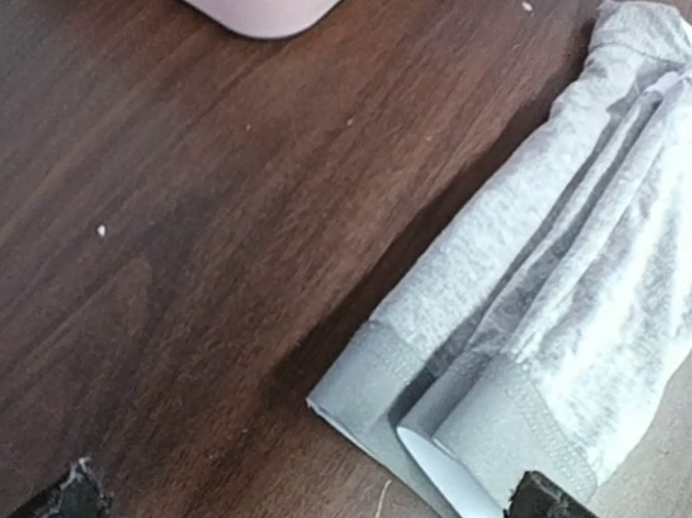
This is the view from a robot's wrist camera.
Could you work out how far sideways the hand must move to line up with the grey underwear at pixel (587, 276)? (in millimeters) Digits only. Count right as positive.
87
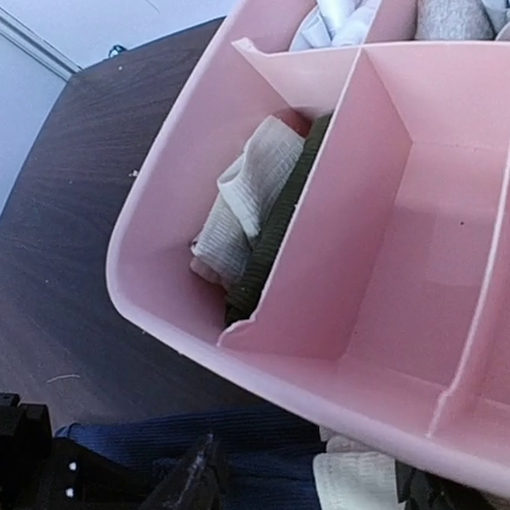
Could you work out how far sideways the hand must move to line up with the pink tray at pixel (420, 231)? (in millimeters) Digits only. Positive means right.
46
